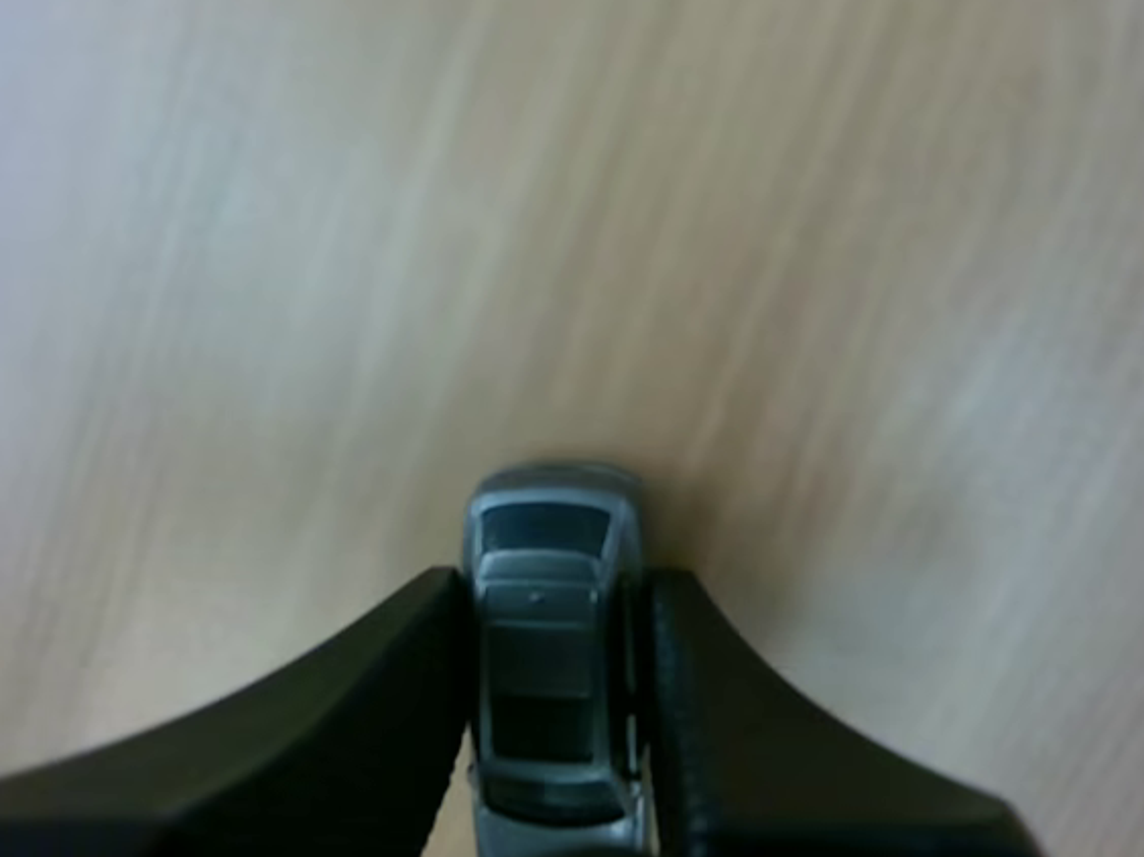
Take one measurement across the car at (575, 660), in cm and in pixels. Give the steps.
Real size ≈ 2.1 cm
Endpoints: (478, 664), (634, 658)
Apparent size = sqrt((634 - 478)^2 + (664 - 658)^2) = 156 px
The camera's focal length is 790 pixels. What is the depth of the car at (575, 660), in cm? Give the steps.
Depth = focal length * real size / apparent size = 790 * 2.1 / 156 = 10.6 cm
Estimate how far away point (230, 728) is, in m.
0.068
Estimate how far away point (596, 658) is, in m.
0.102
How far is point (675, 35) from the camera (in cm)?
10.9
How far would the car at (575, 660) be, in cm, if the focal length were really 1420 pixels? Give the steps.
Depth = focal length * real size / apparent size = 1420 * 2.1 / 156 = 19.1 cm
